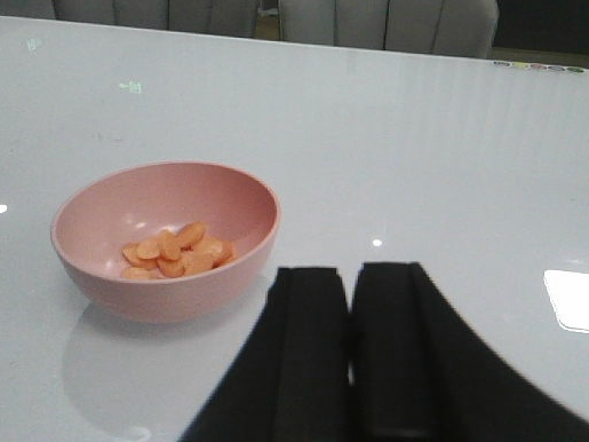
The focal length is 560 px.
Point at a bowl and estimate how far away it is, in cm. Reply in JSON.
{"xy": [142, 200], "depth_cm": 41.1}
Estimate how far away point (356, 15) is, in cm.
132.0
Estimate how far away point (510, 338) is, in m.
0.360
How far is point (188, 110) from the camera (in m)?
0.653
